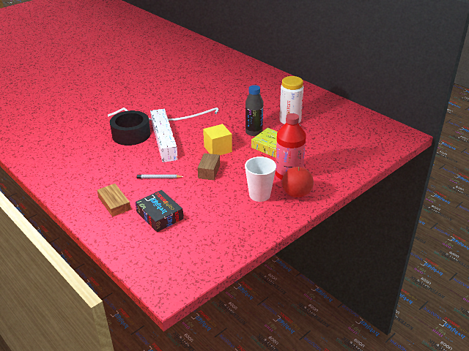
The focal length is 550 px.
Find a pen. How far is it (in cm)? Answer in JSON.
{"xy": [158, 176], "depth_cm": 134.4}
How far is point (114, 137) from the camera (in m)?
1.48
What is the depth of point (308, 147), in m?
1.46
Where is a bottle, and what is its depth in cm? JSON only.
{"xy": [289, 145], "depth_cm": 127.4}
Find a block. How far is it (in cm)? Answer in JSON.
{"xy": [218, 140], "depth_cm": 139.9}
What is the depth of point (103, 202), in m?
1.26
